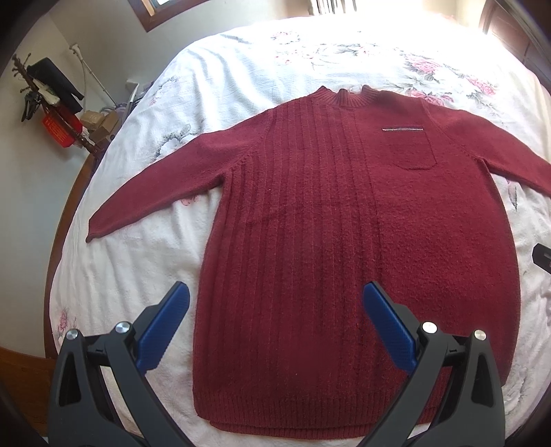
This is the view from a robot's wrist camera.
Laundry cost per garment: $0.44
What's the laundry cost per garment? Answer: $0.44 per garment
Estimate how far from the lens the dark red knit sweater at (344, 224) is. Answer: 25cm
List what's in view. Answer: A dark red knit top, a bed with white floral bedding, a blue-and-black gripper, and some items hanging by the wall.
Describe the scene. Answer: A dark red knit top with long sleeves is spread out flat on a bed with white floral bedding. Two gripper arms with blue pads reach in from the bottom of the view. Some items hang near the wall on the left.
Distance from camera: which is greater, pixel (454, 185) or pixel (258, 367)? Answer: Pixel (454, 185)
I'm checking: pixel (430, 98) further than 61cm from the camera? Answer: No
Which is farther out, pixel (237, 351) or the chest pocket at (411, 147)? Answer: The chest pocket at (411, 147)
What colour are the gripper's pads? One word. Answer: Blue
